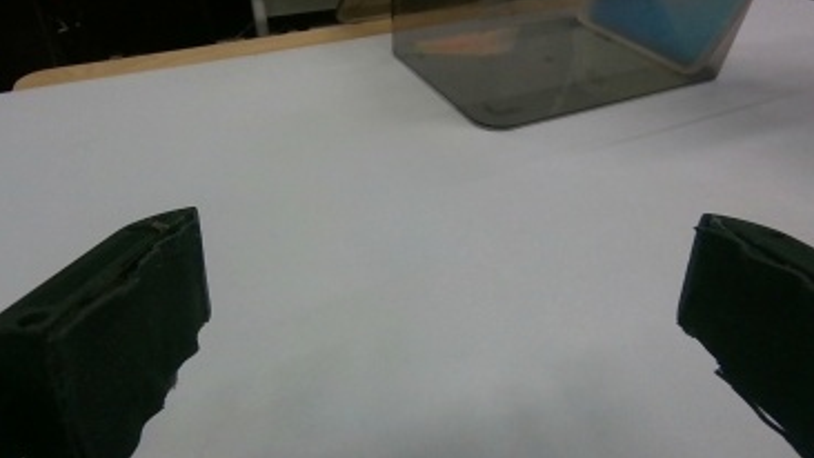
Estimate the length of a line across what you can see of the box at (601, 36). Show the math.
True size ~ 25.3 cm
Edge pixels: (394, 36), (735, 36)
Apparent size = 735 - 394 = 341 px
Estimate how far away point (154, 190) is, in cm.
26.6
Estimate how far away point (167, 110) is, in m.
0.337
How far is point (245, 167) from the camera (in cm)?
28.2
